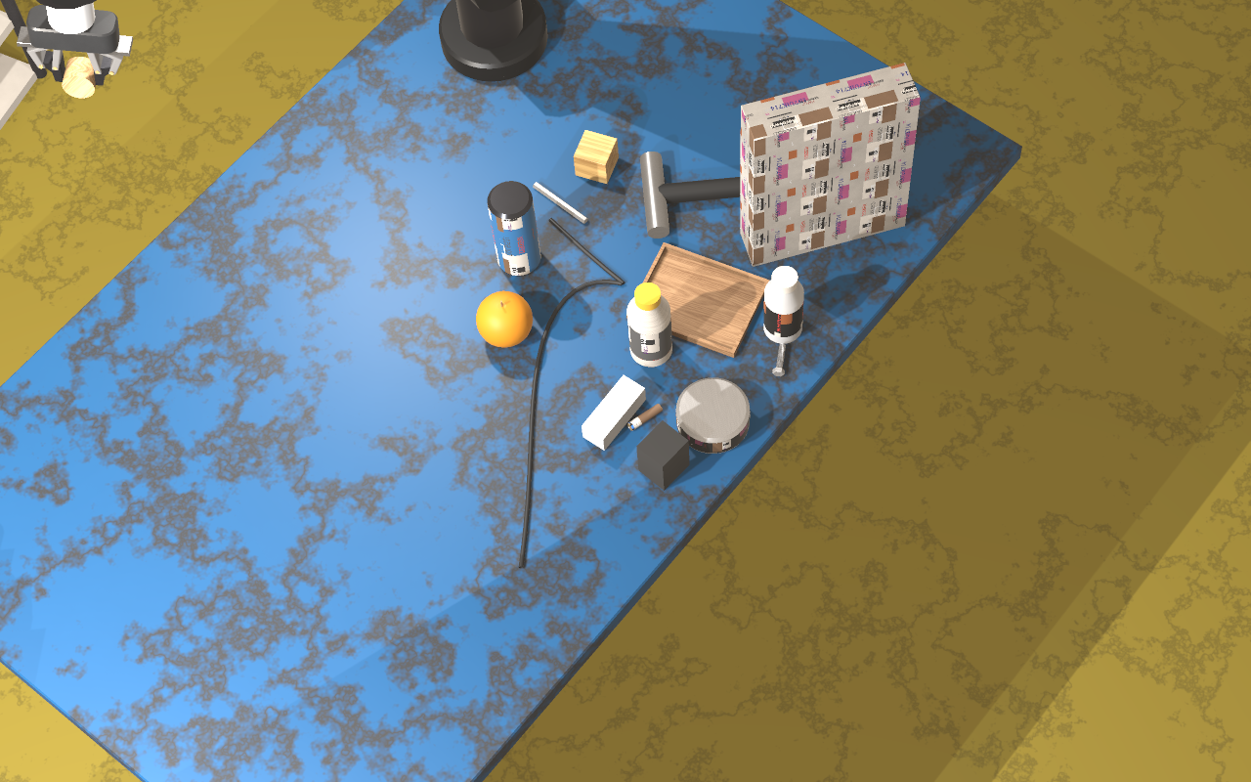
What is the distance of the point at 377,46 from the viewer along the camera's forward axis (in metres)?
2.90

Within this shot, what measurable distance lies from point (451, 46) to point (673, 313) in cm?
47.1

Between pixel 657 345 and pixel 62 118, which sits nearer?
pixel 657 345

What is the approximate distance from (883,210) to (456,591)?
0.68 m

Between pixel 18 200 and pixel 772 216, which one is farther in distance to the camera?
pixel 18 200

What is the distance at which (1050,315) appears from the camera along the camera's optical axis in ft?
11.80

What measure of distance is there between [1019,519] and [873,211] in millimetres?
903

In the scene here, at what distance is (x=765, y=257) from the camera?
2706mm

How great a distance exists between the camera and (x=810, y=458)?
3.50m

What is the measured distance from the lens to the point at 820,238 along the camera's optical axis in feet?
8.87

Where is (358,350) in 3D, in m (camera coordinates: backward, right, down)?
(-2.686, -0.318, -0.048)

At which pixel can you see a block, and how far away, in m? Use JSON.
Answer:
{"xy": [614, 412], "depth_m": 2.599}

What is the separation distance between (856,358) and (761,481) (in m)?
0.27

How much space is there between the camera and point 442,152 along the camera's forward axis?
110.91 inches

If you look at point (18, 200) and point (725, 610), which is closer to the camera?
point (725, 610)

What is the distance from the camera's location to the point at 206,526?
258.4cm

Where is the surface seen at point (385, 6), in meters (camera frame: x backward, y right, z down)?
(-3.953, -0.420, -0.674)

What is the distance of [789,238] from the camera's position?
2684 mm
